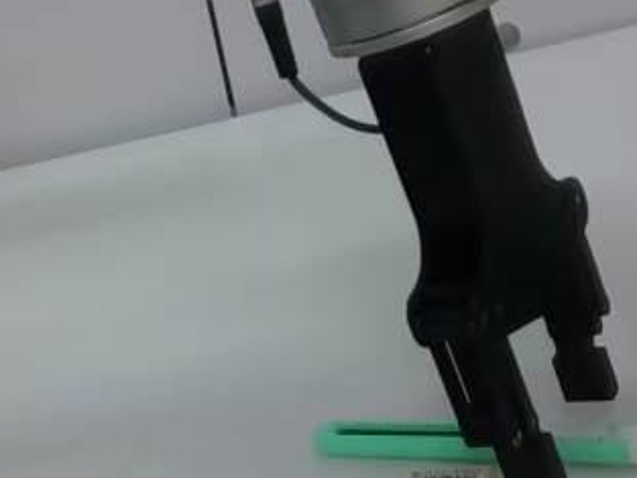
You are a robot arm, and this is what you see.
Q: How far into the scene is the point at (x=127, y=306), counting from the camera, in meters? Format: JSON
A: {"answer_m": 0.600}
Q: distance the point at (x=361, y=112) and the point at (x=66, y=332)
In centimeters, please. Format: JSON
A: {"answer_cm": 29.6}
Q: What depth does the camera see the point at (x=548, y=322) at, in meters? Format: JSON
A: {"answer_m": 0.410}
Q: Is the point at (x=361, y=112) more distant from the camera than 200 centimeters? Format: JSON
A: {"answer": false}
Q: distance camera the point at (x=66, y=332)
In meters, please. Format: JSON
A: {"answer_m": 0.585}
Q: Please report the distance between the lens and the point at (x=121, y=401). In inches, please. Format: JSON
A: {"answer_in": 20.4}
